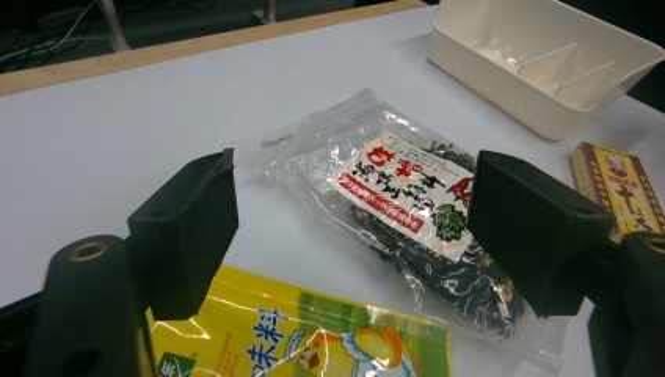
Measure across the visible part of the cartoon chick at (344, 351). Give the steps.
Real size ≈ 7.5 cm
Edges: (286, 351), (411, 351)
Size in pixels = 411 - 286 = 125 px
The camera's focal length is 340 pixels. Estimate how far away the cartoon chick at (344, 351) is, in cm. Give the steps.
Distance from the camera = focal length * real size / size in pixels = 340 * 7.5 / 125 = 20.4 cm
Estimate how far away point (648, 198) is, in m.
0.317
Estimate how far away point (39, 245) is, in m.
0.233
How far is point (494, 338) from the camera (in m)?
0.223
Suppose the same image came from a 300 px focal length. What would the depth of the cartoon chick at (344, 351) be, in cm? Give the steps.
Distance from the camera = focal length * real size / size in pixels = 300 * 7.5 / 125 = 18.0 cm
